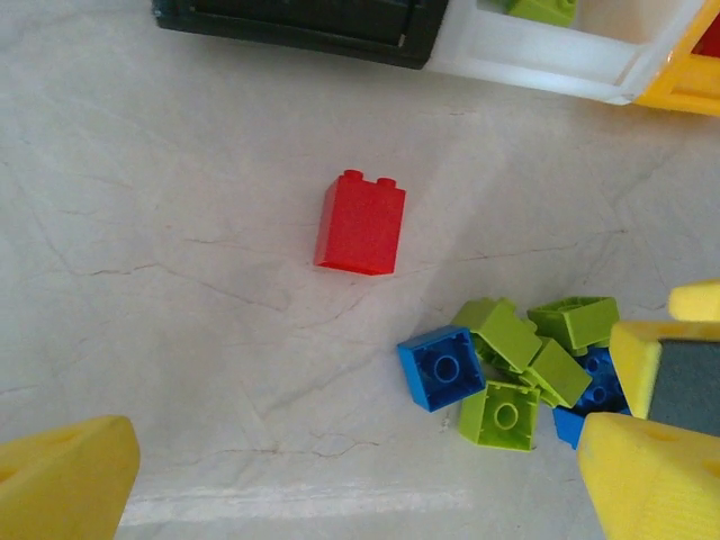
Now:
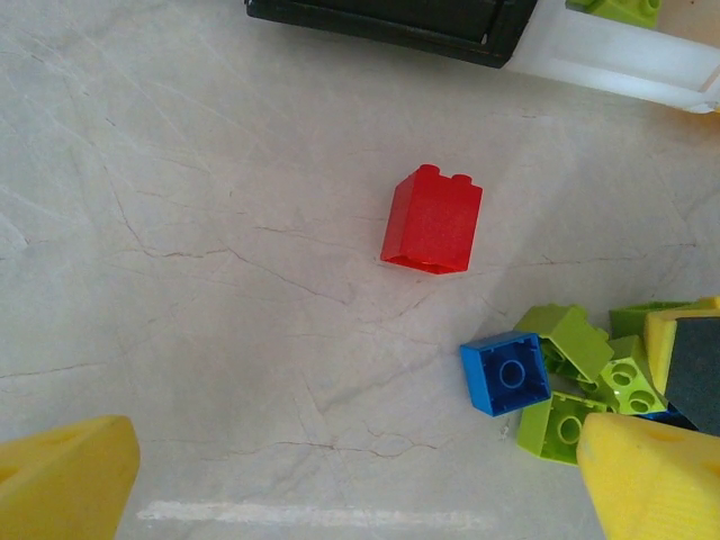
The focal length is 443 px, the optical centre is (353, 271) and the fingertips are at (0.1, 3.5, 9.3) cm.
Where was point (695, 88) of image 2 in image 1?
[611, 82]
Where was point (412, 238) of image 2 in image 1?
[338, 244]
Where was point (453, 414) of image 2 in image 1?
[394, 410]
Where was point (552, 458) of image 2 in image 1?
[490, 444]
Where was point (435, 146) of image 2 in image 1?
[364, 148]
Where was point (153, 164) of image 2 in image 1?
[73, 182]
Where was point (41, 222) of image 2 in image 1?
out of view
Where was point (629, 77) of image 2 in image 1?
[547, 73]
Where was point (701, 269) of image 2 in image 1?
[630, 253]
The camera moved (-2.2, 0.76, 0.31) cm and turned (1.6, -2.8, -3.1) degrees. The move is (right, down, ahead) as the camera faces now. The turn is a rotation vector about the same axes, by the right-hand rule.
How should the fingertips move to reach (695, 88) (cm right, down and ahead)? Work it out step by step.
Same point in image 1: (611, 82)
Lens distortion: small
With the camera's turn undone = (611, 82) rotated by (-1.6, 2.8, 3.1) degrees = (648, 106)
Shift in x = 648 - 695 = -47 px
Pixels from centre = 648 - 353 = 295 px
Depth = (focal length * move right - pixels from centre * move ahead) / shift = (443 * (-2.2) - 295 * 0.31) / (-47) = (-974.6 - 91.45) / (-47) = -1066.05 / (-47) = 22.7 cm
Right of the camera ~ 17.7 cm
Down from the camera ~ -9.6 cm
From the fingertips = (right, down, depth) - fingertips = (17.7, -9.6, 22.7) - (0.1, 3.5, 9.3) = (17.6, -13.1, 13.4) cm
Is that point where the fingertips would close? no
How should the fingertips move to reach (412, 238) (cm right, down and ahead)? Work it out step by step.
Same point in image 1: (338, 244)
Lens distortion: small
With the camera's turn undone = (338, 244) rotated by (-1.6, 2.8, 3.1) degrees = (361, 256)
Shift in x = 361 - 412 = -51 px
Pixels from centre = 361 - 353 = 8 px
Depth = (focal length * move right - pixels from centre * move ahead) / shift = (443 * (-2.2) - 8 * 0.31) / (-51) = (-974.6 - 2.48) / (-51) = -977.08 / (-51) = 19.2 cm
Right of the camera = (x - centre x) * depth / focal length = (412 - 353) * 19.2 / 443 = 2.6 cm
Down from the camera = (y - centre y) * depth / focal length = (238 - 271) * 19.2 / 443 = -1.4 cm
From the fingertips = (right, down, depth) - fingertips = (2.6, -1.4, 19.2) - (0.1, 3.5, 9.3) = (2.5, -4.9, 9.9) cm
Is that point where the fingertips would close? no
